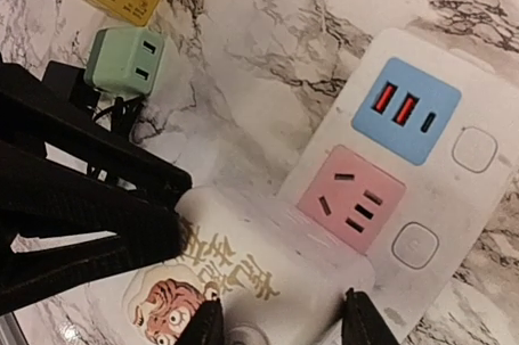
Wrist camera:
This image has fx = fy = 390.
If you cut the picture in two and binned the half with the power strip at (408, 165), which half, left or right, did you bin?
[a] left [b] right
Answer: b
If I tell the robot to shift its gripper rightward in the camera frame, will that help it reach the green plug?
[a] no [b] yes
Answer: a
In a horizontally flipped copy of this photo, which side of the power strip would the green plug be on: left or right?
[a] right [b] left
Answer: a
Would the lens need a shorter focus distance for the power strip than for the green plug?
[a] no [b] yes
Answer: b
